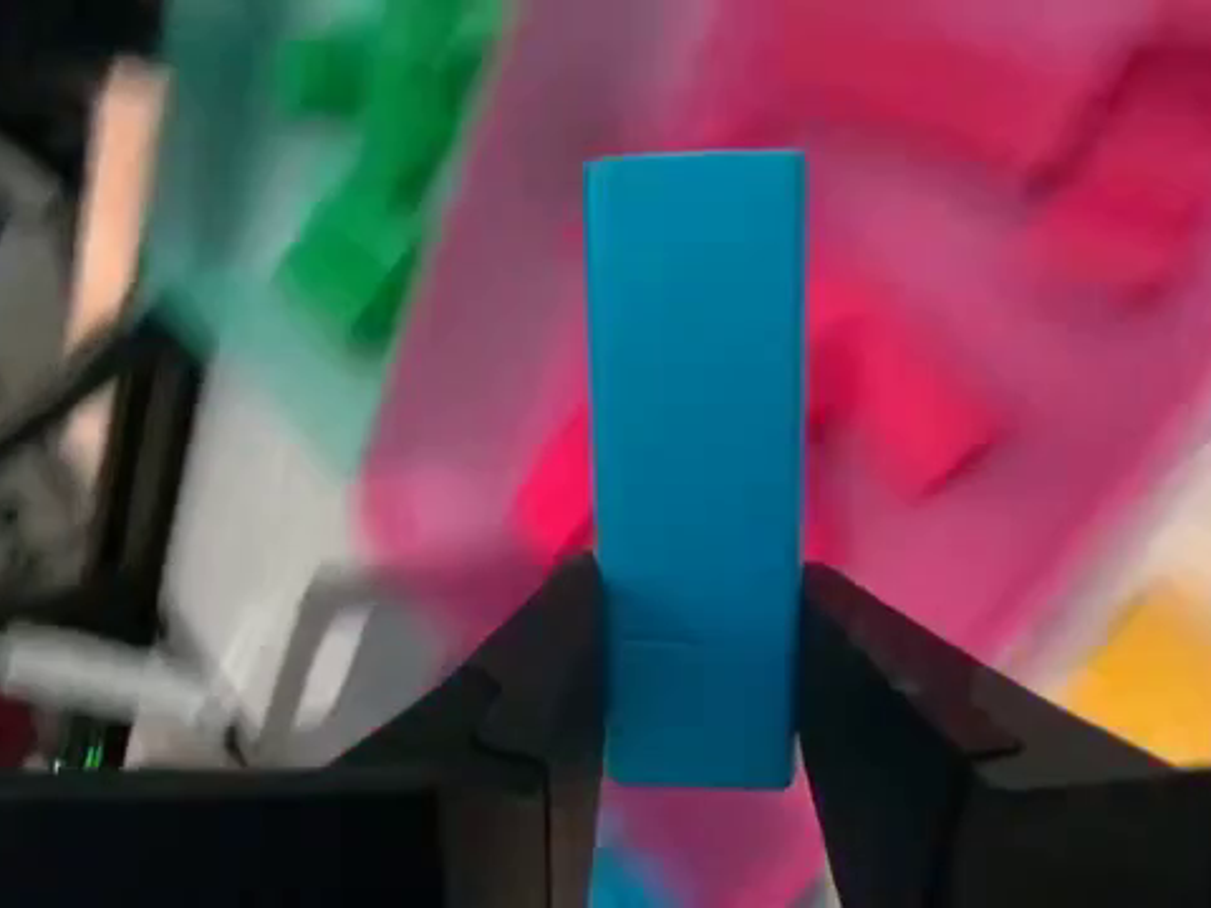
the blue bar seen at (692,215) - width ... 0.9 inches.
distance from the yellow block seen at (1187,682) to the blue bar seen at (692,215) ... 6.4 inches.
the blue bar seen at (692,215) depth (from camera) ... 3.2 inches.
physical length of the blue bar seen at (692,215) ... 2.7 inches.
